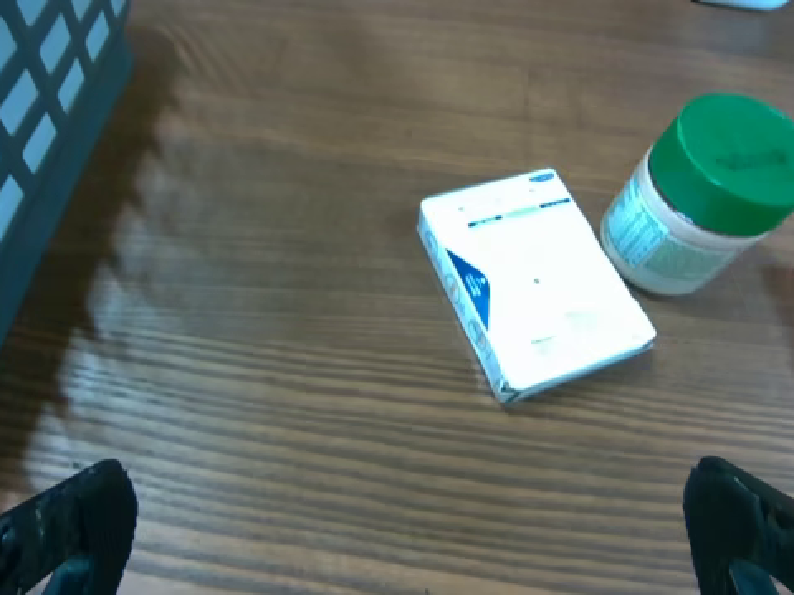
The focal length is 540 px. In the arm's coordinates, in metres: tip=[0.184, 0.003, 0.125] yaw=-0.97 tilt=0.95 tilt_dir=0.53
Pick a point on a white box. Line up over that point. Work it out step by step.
White box: pixel (553, 319)
Where the gripper would land: (373, 543)
Error right in the picture ≈ 0.079 m
Error up in the picture ≈ 0.096 m
Picture right, in the arm's axes = (cos(yaw), sin(yaw)) = (cos(-0.97), sin(-0.97)) = (0.565, -0.825)
Picture up, in the arm's axes = (-sin(yaw), cos(yaw)) = (0.825, 0.565)
Move = error right * picture right + error up * picture up = 0.079 * (0.565, -0.825) + 0.096 * (0.825, 0.565) = (0.124, -0.011) m
Goal = tip + move = (0.184, 0.003) + (0.124, -0.011) = (0.308, -0.008) m
Length of the move = sqrt(0.124^2 + (-0.011)^2) = 0.124 m
Lined up before the move (within 0.02 m)? 0.124 >= 0.02, so no
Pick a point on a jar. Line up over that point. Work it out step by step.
Jar: pixel (730, 171)
Where the gripper would land: (373, 543)
Error right in the picture ≈ 0.141 m
Error up in the picture ≈ 0.141 m
Picture right, in the arm's axes = (cos(yaw), sin(yaw)) = (cos(-0.97), sin(-0.97)) = (0.565, -0.825)
Picture up, in the arm's axes = (-sin(yaw), cos(yaw)) = (0.825, 0.565)
Move = error right * picture right + error up * picture up = 0.141 * (0.565, -0.825) + 0.141 * (0.825, 0.565) = (0.196, -0.037) m
Goal = tip + move = (0.184, 0.003) + (0.196, -0.037) = (0.380, -0.034) m
Length of the move = sqrt(0.196^2 + (-0.037)^2) = 0.199 m
Lined up before the move (within 0.02 m)? 0.199 >= 0.02, so no
